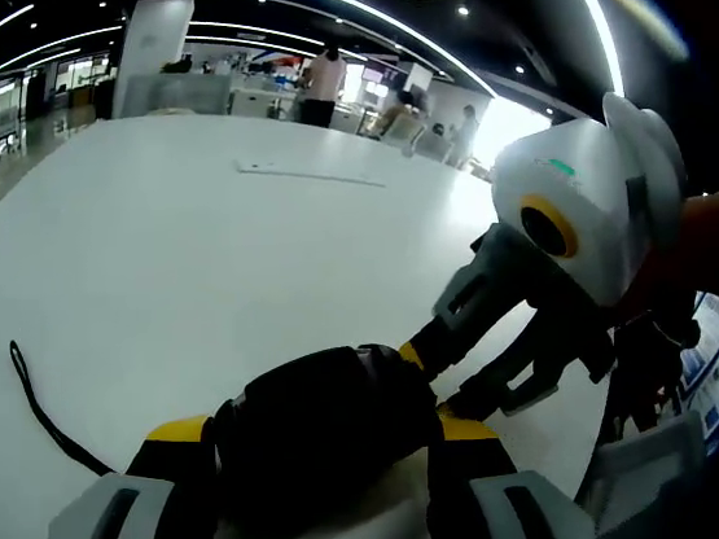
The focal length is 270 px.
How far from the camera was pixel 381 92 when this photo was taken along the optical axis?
3.73 metres

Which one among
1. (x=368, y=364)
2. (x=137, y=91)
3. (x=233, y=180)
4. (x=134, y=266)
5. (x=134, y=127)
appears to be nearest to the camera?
(x=368, y=364)

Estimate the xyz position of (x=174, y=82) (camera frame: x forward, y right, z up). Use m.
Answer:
(0.713, -0.707, 0.770)

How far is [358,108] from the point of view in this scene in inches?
141.77

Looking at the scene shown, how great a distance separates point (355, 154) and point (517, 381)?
2.285ft

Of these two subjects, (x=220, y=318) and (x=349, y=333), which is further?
(x=349, y=333)

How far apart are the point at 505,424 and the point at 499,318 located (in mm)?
114

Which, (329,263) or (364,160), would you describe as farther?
(364,160)

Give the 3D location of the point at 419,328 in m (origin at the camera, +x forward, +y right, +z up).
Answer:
(0.236, 0.053, -0.052)

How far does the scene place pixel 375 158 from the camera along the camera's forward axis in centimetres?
78.0

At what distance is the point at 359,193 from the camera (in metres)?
0.46

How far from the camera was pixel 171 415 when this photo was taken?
0.11 metres

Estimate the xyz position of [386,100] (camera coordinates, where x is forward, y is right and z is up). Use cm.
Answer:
(372.2, 47.8, 266.3)

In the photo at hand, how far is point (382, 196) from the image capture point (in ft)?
1.63

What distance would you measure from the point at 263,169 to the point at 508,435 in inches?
19.04

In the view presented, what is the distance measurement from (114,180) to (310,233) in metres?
0.30

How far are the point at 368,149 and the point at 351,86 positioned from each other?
3.83m

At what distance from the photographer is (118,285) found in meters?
0.15

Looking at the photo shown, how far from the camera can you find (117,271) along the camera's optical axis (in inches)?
6.27

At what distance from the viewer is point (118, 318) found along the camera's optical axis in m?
0.13

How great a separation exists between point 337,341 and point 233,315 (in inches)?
3.04

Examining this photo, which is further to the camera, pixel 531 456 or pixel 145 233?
pixel 145 233

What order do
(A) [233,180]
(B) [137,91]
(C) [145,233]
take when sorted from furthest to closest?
1. (B) [137,91]
2. (A) [233,180]
3. (C) [145,233]
